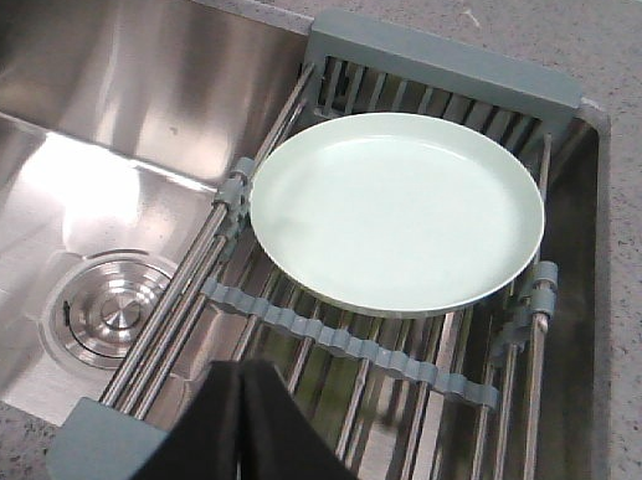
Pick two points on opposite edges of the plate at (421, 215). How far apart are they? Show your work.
True size ≈ 17.6 cm
Edge pixels: (250, 215), (543, 215)
Apparent size = 543 - 250 = 293 px
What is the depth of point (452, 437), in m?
0.353
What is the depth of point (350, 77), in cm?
46.6
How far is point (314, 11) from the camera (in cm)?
46.5
